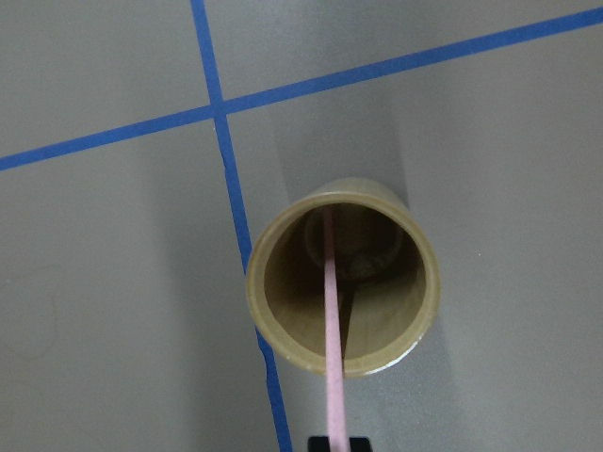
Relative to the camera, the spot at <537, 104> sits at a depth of 11 inches.
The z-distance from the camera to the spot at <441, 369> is 12 inches.
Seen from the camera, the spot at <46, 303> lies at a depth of 14 inches.
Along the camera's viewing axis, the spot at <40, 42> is 13 inches out.
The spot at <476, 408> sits 12 inches from the camera.
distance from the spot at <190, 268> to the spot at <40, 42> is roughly 8 inches
